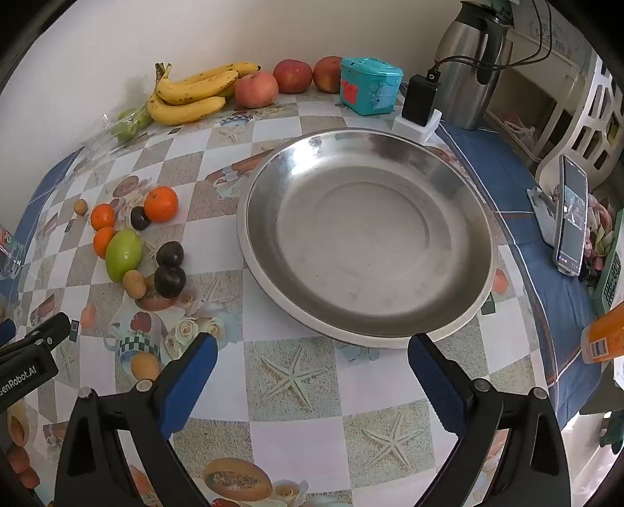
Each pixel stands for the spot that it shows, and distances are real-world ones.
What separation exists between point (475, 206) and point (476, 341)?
13.1 cm

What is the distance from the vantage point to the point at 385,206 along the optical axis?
0.23 metres

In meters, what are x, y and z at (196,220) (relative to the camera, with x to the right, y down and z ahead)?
(-0.117, -0.049, 0.223)

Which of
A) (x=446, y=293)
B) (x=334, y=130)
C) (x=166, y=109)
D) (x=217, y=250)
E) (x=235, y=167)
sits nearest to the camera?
(x=446, y=293)

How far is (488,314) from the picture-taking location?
0.17 meters

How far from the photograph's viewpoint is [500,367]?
0.15 meters

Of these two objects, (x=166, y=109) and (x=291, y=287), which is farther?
(x=166, y=109)

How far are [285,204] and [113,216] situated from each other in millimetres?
221

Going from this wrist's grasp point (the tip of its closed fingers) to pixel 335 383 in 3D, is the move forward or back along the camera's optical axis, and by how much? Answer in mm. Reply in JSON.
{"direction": "forward", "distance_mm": 27}

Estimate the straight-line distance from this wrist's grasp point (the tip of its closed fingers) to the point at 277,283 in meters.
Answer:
0.05

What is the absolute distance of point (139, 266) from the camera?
0.655ft

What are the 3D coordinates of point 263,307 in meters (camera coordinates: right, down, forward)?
(-0.037, 0.030, 0.182)

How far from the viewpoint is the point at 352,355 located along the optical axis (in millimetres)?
165

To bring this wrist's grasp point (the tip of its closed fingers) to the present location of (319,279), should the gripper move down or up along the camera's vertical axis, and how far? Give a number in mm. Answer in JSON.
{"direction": "up", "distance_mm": 28}

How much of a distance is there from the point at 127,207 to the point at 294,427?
0.31m

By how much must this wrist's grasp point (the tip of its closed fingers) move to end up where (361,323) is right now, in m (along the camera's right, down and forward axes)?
(0.035, 0.004, 0.038)

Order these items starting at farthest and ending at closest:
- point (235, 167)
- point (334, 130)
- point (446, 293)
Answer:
point (235, 167)
point (334, 130)
point (446, 293)

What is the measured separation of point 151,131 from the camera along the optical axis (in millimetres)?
329

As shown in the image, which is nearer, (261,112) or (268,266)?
(268,266)

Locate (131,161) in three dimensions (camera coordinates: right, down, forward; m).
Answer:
(-0.295, -0.175, 0.282)

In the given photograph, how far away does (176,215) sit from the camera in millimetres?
227

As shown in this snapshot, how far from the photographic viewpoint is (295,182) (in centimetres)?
23.4

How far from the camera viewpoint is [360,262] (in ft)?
0.65

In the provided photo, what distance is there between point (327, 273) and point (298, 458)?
0.15 metres

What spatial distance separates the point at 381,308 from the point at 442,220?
0.395ft

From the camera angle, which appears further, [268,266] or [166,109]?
[166,109]

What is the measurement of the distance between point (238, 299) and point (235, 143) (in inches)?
8.52
